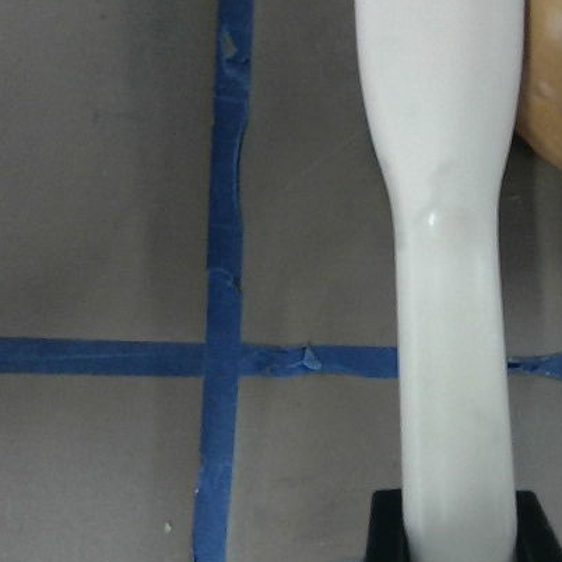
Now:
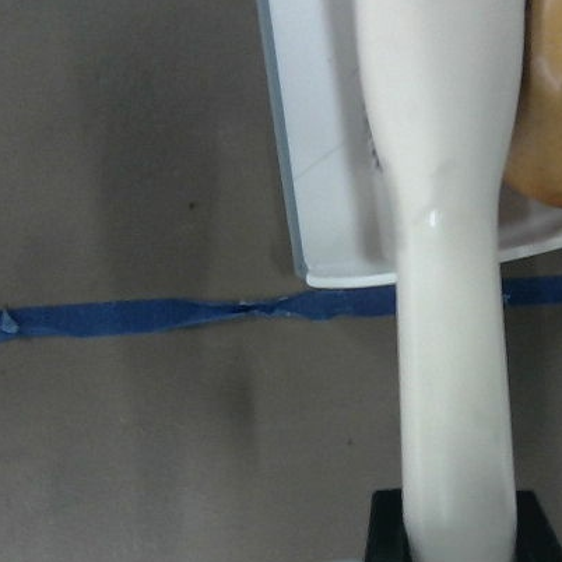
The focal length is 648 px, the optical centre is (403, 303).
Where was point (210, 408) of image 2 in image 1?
hidden
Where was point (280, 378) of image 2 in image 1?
[532, 434]
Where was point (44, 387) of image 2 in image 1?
[332, 421]
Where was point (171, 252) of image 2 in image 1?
hidden
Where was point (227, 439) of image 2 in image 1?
hidden
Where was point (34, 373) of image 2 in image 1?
[325, 407]
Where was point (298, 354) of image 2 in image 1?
[551, 414]
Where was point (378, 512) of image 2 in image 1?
on the gripper
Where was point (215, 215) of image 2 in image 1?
hidden
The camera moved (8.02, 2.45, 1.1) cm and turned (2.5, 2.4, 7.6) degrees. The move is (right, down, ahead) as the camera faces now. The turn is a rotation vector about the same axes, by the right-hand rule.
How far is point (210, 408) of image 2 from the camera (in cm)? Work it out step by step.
In image 1: hidden, so can't triangulate
Depth ~ 20.2 cm
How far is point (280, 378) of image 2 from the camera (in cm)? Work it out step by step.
In image 1: (532, 434)
Lens distortion: small
Without the rotation = (532, 434) rotated by (-2.5, -2.4, -7.6) degrees = (523, 446)
Shift in x = 523 - 280 = 243 px
Pixels from centre = 523 - 403 = 120 px
Depth = (focal length * move right - pixels from centre * move ahead) / shift = (648 * 8.02 - 120 * 1.1) / 243 = (5196.96 - 132) / 243 = 5064.96 / 243 = 20.8 cm
